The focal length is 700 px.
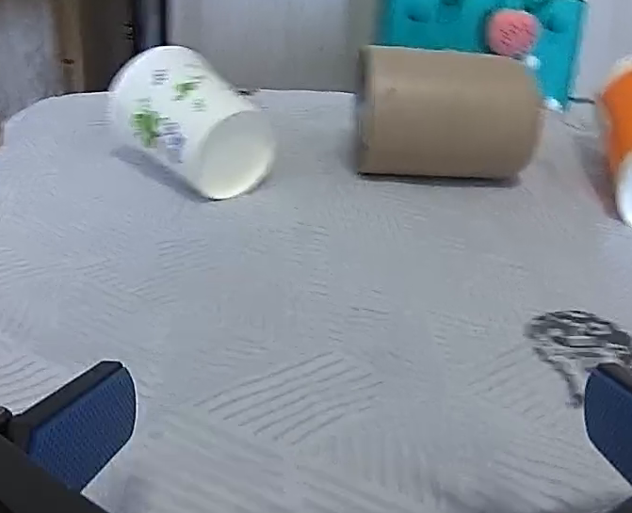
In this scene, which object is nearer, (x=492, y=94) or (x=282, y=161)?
(x=492, y=94)

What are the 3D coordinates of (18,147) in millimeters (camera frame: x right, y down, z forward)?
(-183, -65, 401)

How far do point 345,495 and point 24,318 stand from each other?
0.144 meters

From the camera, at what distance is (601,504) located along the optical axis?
187 millimetres

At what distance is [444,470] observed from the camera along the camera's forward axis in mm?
199

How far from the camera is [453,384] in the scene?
236mm

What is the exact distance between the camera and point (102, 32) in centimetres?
116.7

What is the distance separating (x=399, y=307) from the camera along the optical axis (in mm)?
281

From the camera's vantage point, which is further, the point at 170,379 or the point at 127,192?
the point at 127,192

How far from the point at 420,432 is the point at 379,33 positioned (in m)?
0.846

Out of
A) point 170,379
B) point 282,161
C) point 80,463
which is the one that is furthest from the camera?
point 282,161

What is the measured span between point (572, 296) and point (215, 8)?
858 mm

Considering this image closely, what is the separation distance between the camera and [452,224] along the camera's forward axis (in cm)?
34.7

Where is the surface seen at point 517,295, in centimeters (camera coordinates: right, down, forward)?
(8.6, 1.7, 29.2)

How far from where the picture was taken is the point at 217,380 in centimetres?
23.3

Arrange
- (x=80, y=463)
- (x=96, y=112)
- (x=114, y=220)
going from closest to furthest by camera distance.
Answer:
(x=80, y=463) < (x=114, y=220) < (x=96, y=112)

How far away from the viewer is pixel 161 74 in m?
0.355

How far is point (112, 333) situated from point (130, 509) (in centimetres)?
8.7

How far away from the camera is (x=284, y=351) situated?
0.250 m

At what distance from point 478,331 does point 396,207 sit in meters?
0.110

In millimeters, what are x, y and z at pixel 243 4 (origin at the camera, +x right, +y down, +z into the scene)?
(-112, -380, 1013)

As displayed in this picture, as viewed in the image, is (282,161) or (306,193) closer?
(306,193)

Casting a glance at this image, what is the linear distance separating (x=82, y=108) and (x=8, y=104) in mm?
626
